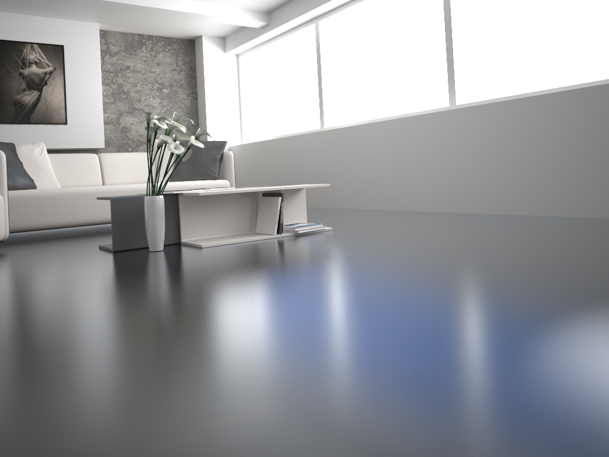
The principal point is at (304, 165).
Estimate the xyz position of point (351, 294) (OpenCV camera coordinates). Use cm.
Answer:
(15, 41, 165)

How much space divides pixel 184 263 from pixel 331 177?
3467mm

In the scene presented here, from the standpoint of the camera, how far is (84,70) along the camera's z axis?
671 cm

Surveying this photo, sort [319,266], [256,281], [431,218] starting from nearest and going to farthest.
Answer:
1. [256,281]
2. [319,266]
3. [431,218]

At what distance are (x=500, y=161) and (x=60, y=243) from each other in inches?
129

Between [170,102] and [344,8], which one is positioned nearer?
[344,8]

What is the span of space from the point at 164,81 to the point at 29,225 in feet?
12.7

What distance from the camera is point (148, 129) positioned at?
2.96m

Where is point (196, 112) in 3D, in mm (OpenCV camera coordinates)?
(-1618, -792, 7851)

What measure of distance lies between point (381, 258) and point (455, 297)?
2.52 feet

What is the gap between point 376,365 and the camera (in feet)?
3.43

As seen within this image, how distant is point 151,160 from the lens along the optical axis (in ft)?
9.47

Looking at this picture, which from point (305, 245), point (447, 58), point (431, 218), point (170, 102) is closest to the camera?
point (305, 245)

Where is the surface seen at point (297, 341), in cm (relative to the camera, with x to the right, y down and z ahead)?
(-2, 41, 122)

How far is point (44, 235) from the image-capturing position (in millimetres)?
4323

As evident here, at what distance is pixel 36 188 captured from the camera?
448 cm

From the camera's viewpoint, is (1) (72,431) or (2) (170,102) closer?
(1) (72,431)

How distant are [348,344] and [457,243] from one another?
5.25 ft

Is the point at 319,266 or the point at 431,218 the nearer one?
the point at 319,266

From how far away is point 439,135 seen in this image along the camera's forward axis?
4528 millimetres

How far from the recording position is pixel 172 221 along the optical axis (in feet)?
10.6

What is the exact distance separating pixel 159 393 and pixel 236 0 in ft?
19.0

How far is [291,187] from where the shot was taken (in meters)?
3.37
